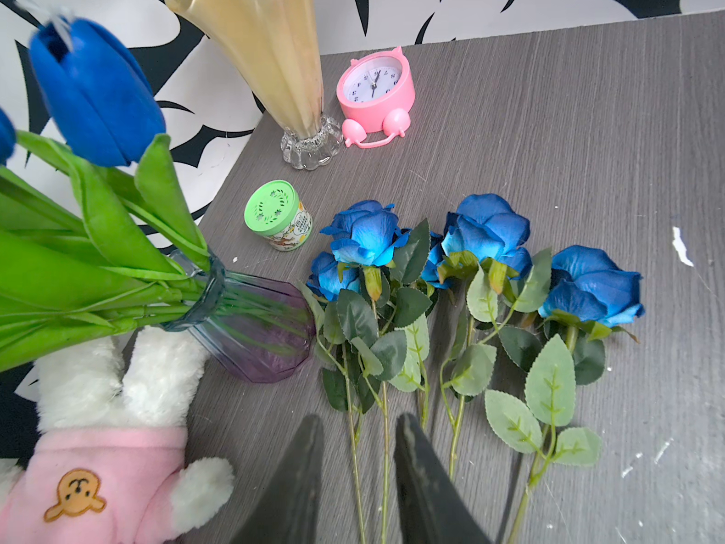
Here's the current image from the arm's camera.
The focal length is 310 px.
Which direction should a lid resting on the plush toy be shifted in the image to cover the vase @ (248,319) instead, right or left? Right.
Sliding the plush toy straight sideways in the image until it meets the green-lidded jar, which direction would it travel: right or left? Right.
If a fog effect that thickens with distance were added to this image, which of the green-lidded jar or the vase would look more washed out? The green-lidded jar.
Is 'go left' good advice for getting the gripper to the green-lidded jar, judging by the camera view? Yes.
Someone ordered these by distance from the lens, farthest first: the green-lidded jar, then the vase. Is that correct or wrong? Correct.
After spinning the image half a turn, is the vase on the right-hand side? Yes.
